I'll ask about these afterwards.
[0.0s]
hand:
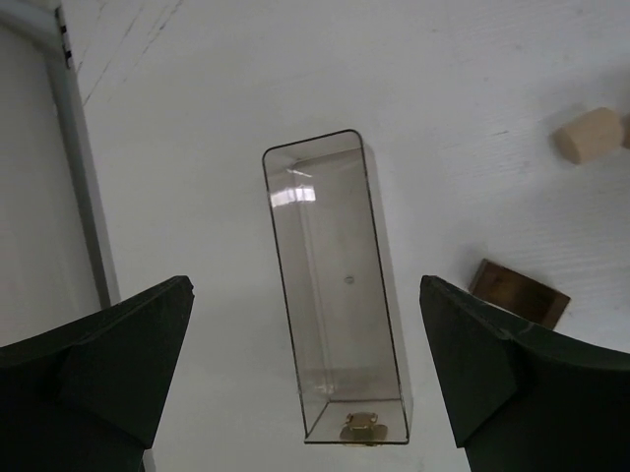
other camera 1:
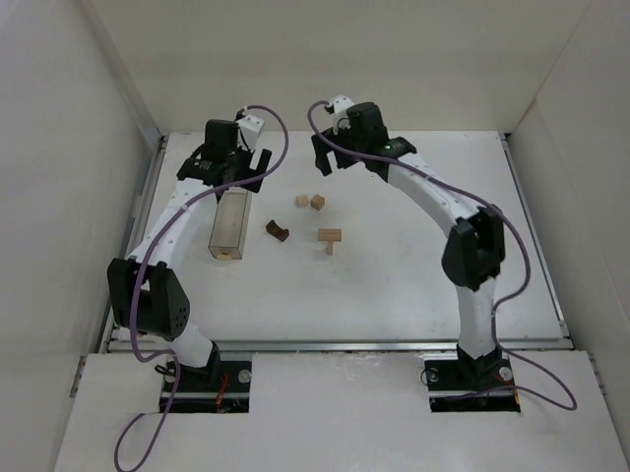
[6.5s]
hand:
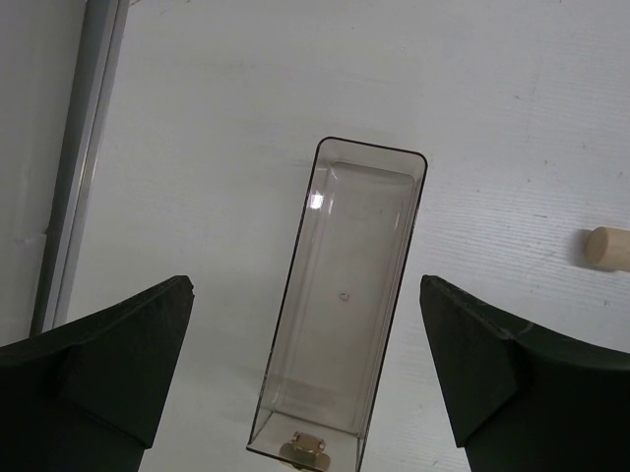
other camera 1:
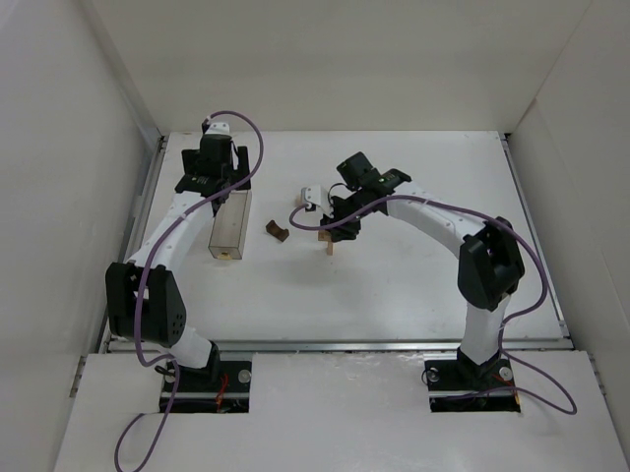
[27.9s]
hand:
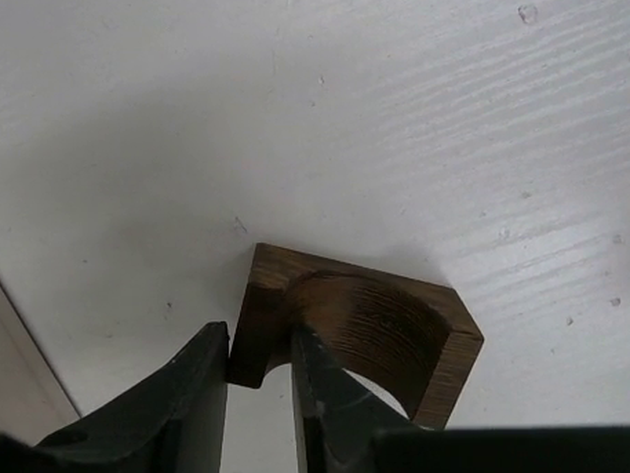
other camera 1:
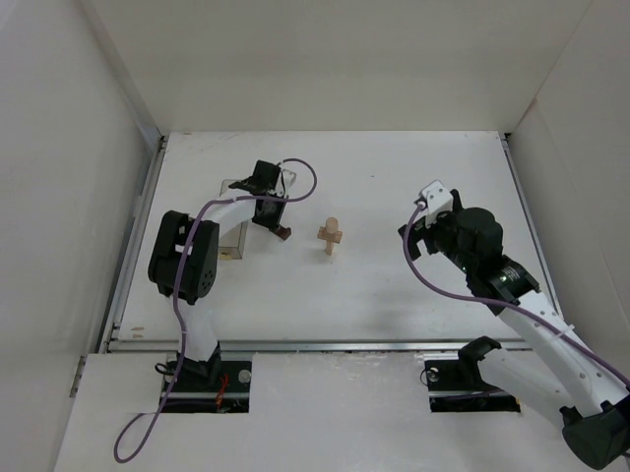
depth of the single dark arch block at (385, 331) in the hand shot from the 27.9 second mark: 15.2 centimetres
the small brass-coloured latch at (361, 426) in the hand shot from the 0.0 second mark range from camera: 30.4 centimetres
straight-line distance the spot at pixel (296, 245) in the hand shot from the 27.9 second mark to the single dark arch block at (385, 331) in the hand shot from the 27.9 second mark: 3.5 centimetres
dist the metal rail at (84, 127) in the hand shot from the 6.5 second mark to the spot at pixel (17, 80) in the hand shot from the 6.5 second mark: 7.0 centimetres
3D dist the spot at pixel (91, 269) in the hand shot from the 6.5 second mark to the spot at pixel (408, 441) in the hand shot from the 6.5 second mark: 32.0 centimetres
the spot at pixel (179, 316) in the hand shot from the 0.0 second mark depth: 13.9 centimetres
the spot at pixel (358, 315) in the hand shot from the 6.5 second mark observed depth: 32.0 centimetres
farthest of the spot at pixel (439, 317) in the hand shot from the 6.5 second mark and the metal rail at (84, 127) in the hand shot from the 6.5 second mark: The metal rail at (84, 127) in the hand shot from the 6.5 second mark
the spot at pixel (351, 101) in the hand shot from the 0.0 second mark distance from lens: 33.0 centimetres
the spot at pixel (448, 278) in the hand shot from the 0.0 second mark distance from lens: 31.4 centimetres
